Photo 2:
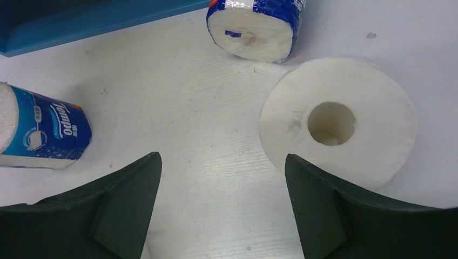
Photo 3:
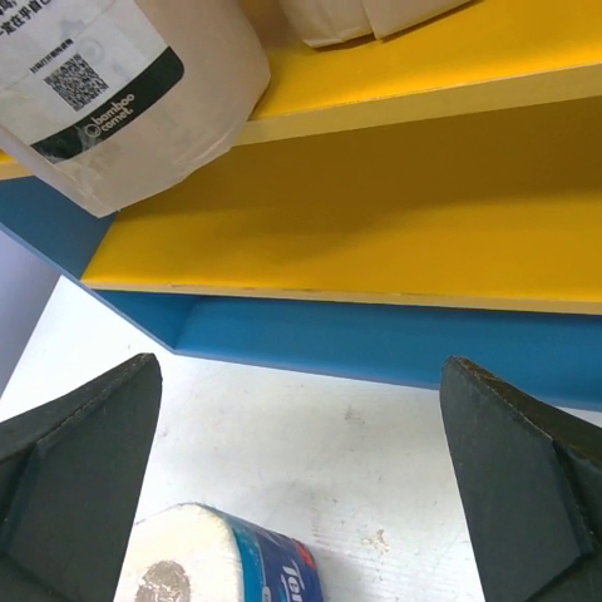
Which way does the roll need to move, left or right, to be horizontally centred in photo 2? left
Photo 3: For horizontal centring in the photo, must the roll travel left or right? right
